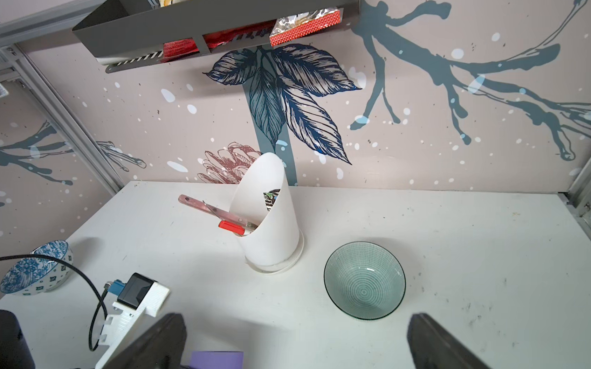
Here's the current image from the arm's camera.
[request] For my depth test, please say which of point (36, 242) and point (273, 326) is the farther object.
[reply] Point (36, 242).
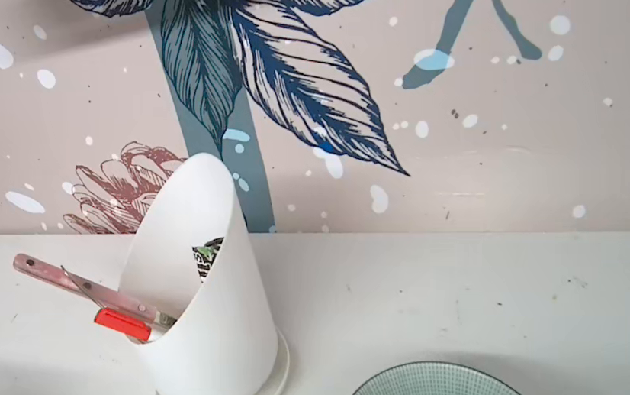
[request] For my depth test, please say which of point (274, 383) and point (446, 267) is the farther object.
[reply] Point (446, 267).
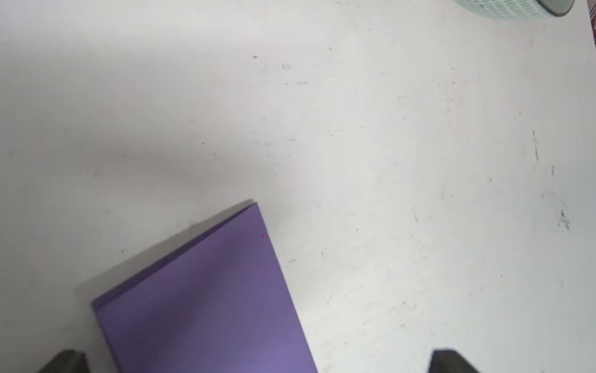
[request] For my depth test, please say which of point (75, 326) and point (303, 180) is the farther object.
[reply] Point (303, 180).
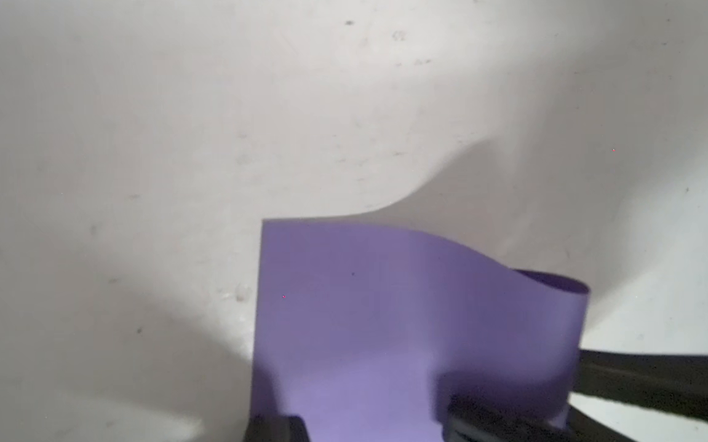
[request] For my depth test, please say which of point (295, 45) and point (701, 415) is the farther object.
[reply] Point (701, 415).
